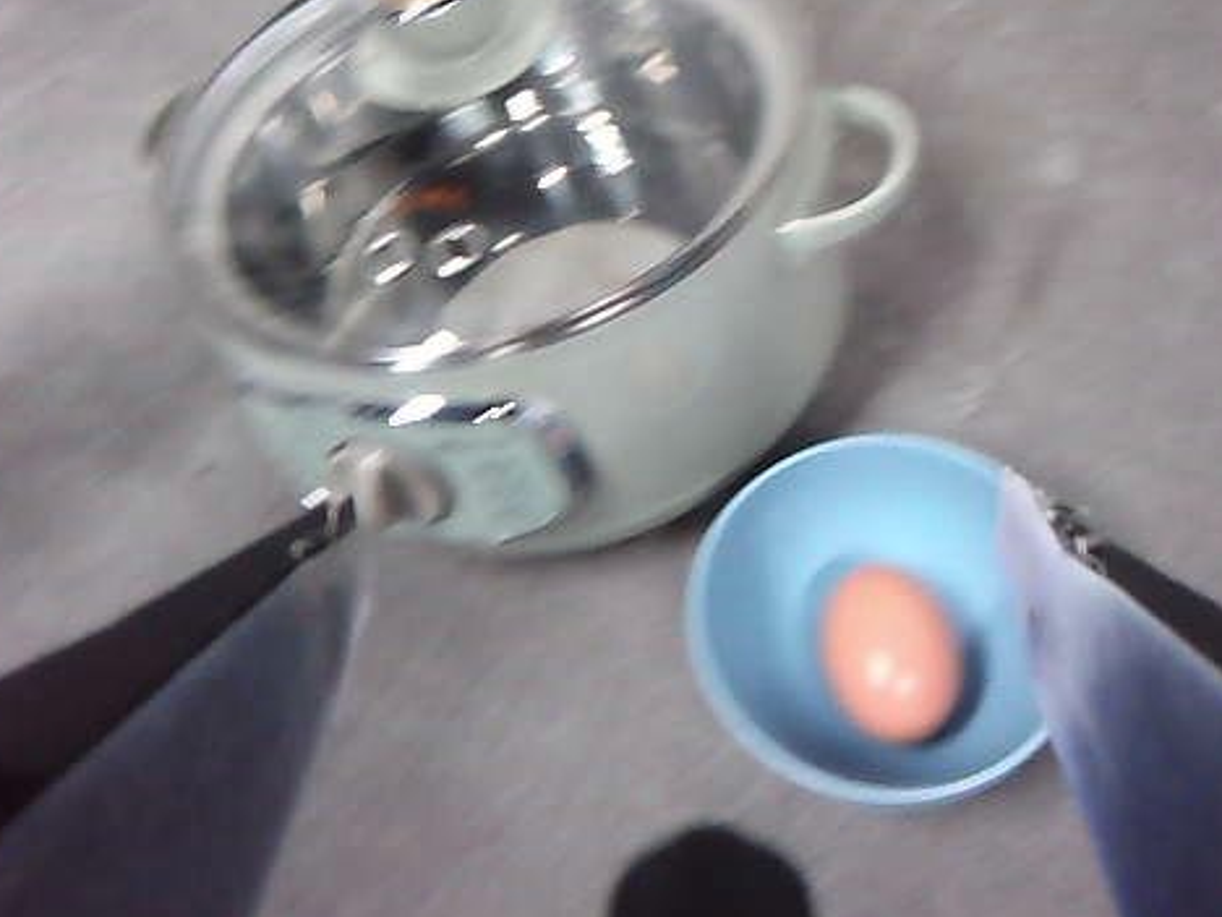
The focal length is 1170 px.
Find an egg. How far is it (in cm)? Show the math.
Pixel: (894, 646)
Edge pixels: (891, 568), (891, 743)
Size in the image = 743 - 568 = 175 px
True size ≈ 5.4 cm
Depth = focal length × true size / size in the image = 1170 × 5.4 / 175 = 36.1 cm
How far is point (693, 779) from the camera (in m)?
0.39
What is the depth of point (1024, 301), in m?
0.49
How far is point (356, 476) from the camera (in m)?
0.37
